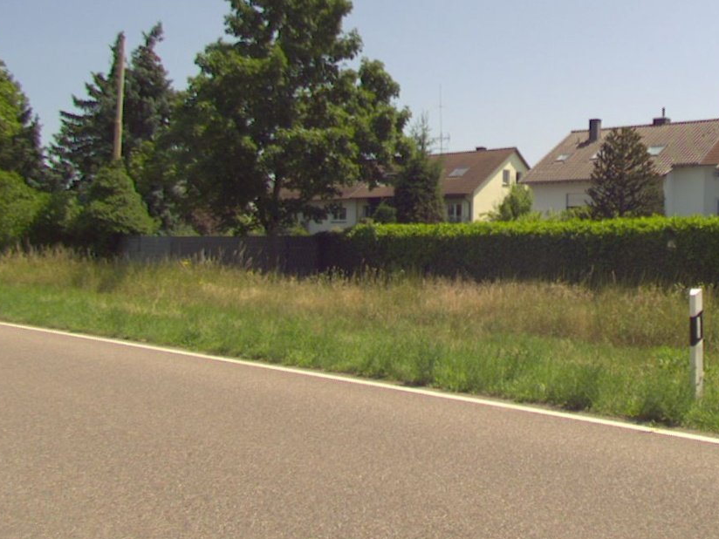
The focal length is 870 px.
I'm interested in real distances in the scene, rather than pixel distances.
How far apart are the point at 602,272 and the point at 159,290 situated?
10625mm

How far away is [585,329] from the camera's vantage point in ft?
39.7

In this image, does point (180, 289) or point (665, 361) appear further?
point (180, 289)

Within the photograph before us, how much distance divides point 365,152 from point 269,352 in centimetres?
1418

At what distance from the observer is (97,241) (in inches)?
1582

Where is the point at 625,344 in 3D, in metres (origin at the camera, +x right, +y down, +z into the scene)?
(3.55, 0.98, 11.32)

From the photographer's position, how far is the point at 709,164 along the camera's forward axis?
4784 centimetres

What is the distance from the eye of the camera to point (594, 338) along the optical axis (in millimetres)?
11872

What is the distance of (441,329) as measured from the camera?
46.7 feet

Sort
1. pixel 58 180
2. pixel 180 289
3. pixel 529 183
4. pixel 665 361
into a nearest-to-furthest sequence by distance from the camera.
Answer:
pixel 665 361, pixel 180 289, pixel 58 180, pixel 529 183

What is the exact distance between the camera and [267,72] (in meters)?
24.2

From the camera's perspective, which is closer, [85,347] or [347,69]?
[85,347]

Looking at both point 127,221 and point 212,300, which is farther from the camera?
point 127,221

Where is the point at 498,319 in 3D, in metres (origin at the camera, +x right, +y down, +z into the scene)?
(2.23, 0.78, 13.78)

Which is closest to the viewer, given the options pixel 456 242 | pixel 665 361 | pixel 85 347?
pixel 665 361

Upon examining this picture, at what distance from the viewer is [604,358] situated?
10702mm

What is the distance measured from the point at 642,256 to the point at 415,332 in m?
8.50

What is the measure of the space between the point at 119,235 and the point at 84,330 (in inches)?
962

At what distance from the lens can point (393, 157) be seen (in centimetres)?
2702

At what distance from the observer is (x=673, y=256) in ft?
63.1

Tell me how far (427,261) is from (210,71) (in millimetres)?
8088

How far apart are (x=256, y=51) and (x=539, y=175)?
33.3 m

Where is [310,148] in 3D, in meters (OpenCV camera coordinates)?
(-1.28, -3.18, 23.93)
